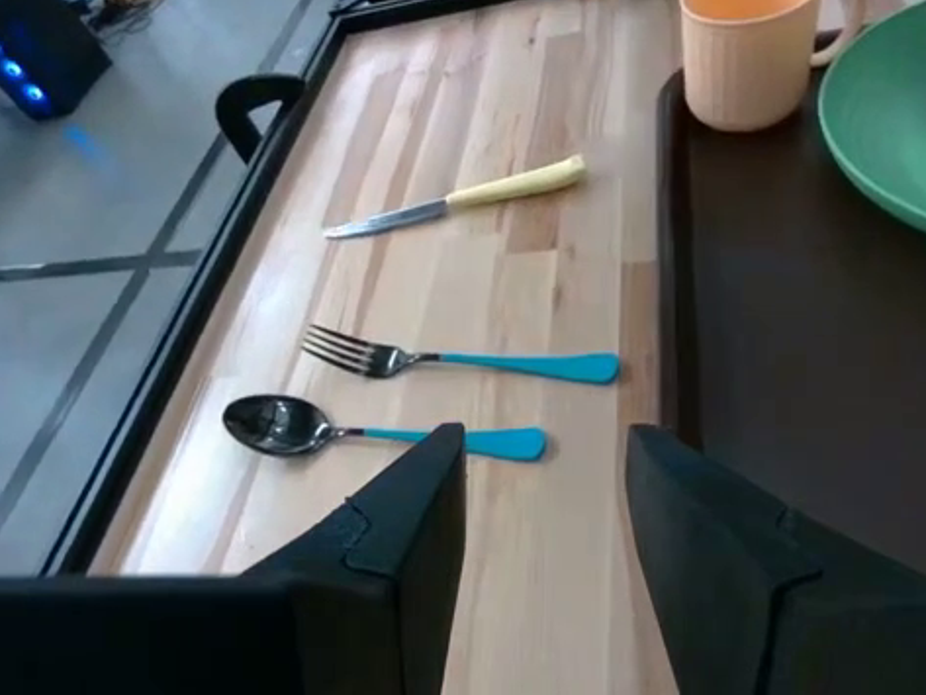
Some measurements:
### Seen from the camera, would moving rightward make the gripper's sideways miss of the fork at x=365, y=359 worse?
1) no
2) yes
2

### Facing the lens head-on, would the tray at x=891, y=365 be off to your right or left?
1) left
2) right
1

